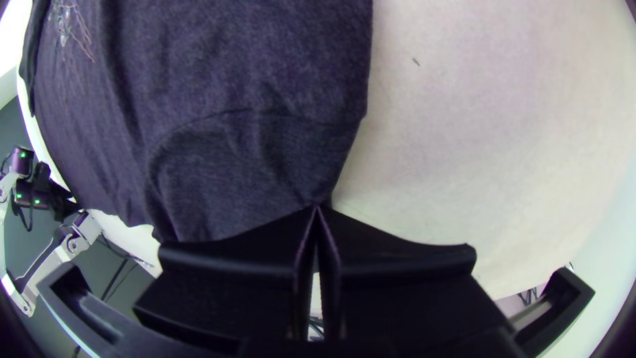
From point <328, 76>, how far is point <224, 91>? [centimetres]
Approximately 4.5 centimetres.
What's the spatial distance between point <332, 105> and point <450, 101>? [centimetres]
Straight line: 4.9 centimetres.
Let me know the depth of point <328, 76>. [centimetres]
Its depth is about 7.9 centimetres.
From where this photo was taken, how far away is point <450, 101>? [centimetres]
8.1 centimetres or so.
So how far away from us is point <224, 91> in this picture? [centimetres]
It's about 8.9 centimetres away.
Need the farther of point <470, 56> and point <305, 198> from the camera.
Point <305, 198>, by depth.
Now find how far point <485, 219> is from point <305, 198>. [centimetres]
Roughly 11.6 centimetres.
